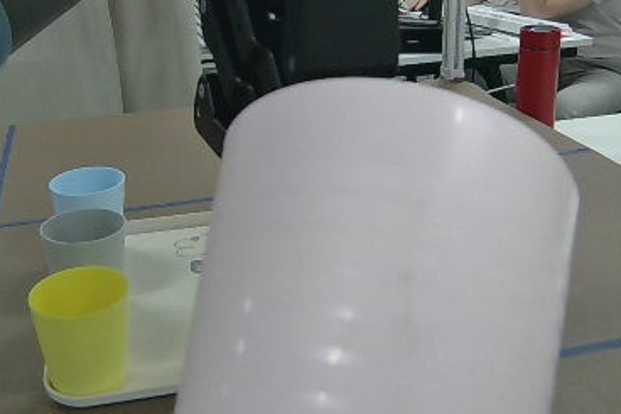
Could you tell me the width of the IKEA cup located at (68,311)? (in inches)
3in

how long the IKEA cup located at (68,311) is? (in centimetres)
10cm

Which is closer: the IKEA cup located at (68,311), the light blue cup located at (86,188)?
The IKEA cup

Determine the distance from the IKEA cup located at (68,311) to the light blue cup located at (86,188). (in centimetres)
22cm

